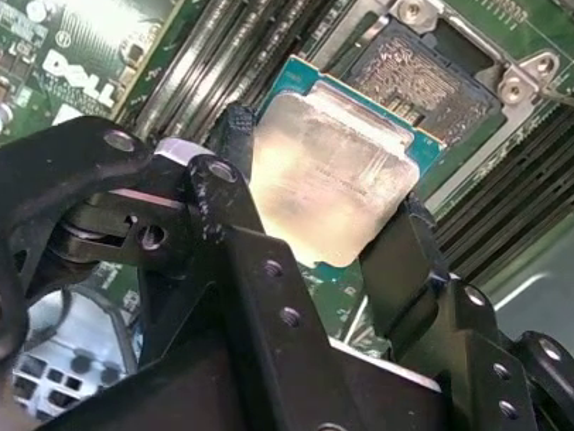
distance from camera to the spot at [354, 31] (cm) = 18.4
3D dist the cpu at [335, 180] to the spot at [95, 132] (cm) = 6.2
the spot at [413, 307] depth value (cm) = 12.6
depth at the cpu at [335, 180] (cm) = 14.2
